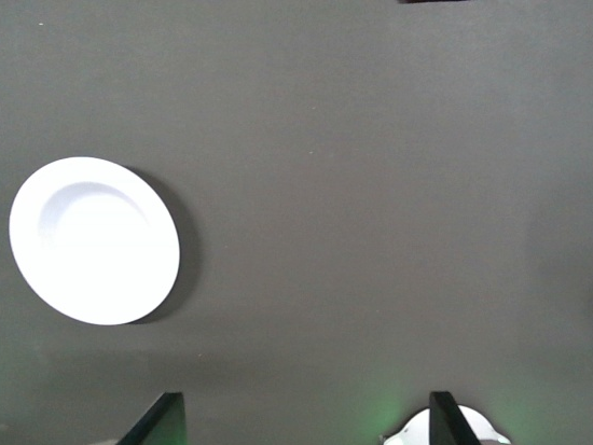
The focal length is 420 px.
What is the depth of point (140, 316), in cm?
55.0
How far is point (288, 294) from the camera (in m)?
0.57
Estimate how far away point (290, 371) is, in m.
0.60
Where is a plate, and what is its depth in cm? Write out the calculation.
Pixel: (93, 232)
Edge pixels: (30, 176), (158, 304)
Apparent size = sqrt((158 - 30)^2 + (304 - 176)^2) = 181 px
True size ≈ 22.2 cm
Distance = focal length * true size / apparent size = 420 * 22.2 / 181 = 51.5 cm
